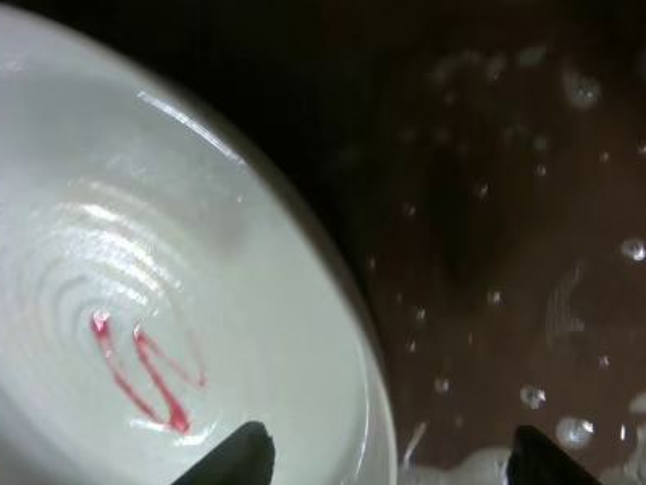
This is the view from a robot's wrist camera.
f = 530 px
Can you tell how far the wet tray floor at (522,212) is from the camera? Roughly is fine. 10 cm
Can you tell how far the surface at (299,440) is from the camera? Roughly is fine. 15 cm
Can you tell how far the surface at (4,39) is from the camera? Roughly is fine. 13 cm
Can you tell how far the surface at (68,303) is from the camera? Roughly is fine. 16 cm
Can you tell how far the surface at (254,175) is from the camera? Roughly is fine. 12 cm
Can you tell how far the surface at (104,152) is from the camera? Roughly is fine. 13 cm
